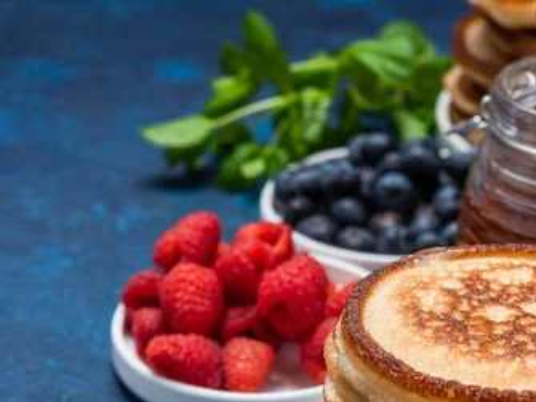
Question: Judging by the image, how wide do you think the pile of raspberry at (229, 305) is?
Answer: roughly 3.2in

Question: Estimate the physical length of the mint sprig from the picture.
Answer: roughly 5.9in

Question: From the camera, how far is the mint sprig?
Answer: roughly 32.7in

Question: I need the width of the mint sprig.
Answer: roughly 2.8in

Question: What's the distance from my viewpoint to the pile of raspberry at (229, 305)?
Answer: roughly 26.3in

